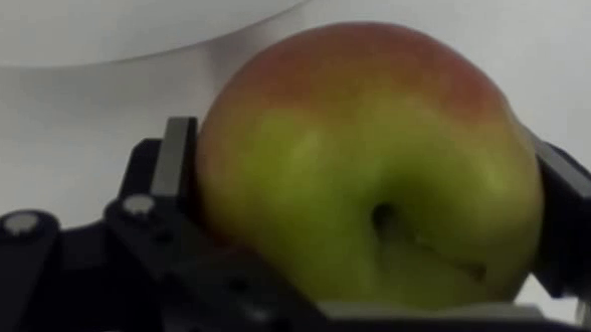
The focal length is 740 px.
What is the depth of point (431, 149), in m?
0.124
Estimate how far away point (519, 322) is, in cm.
10.2
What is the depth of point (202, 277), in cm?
9.9
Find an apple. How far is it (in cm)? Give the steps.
Position in the image: (367, 167)
Endpoints: (197, 152), (538, 176)
Size in pixels = √((538 − 197)² + (176 − 152)²) = 342 px
Actual size ≈ 6.0 cm
Distance from the camera = focal length × actual size ÷ size in pixels = 740 × 6.0 ÷ 342 = 13.0 cm
